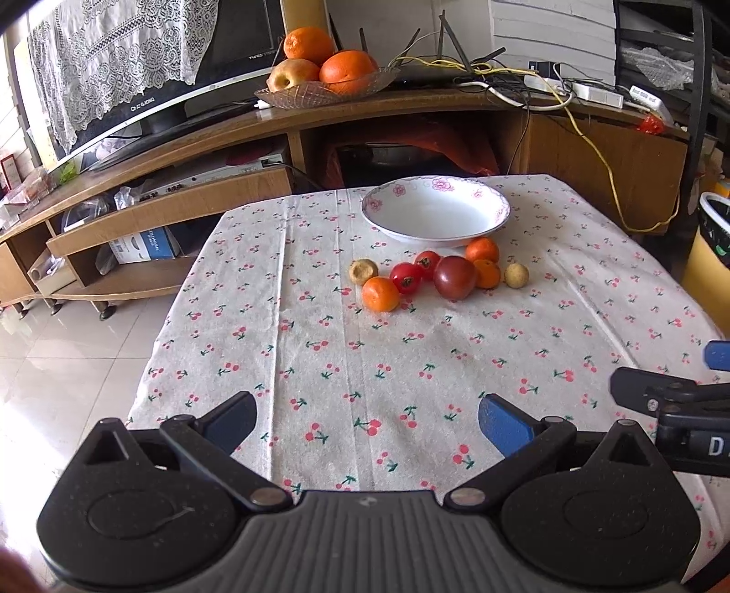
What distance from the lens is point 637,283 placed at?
0.282 m

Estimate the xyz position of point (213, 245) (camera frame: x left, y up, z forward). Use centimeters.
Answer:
(20.9, 9.6, 42.4)

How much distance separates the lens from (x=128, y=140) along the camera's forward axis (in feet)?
2.395

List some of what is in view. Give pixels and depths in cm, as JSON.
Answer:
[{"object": "table", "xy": [593, 283], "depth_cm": 30.1}, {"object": "white bowl", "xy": [435, 214], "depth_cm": 42.0}, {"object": "small orange", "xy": [486, 273], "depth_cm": 30.6}, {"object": "large dark tomato", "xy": [455, 277], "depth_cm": 29.1}]

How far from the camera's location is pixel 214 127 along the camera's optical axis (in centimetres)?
54.1

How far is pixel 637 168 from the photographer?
0.477 meters

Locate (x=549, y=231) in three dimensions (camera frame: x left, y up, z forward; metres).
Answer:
(-0.234, 0.107, 0.380)

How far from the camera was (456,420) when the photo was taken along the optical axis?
0.219 m

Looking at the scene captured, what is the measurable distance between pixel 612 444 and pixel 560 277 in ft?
0.961

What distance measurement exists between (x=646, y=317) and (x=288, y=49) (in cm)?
61.2

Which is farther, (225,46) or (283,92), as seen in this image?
(225,46)

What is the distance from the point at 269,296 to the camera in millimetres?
332

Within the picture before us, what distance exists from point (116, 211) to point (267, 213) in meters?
0.368

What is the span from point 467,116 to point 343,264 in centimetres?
56.5

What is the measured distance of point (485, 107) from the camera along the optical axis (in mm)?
475

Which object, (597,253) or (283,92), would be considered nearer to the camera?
(597,253)

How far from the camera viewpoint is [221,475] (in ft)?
0.210

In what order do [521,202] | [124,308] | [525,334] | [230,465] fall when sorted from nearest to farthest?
[230,465] < [525,334] < [521,202] < [124,308]
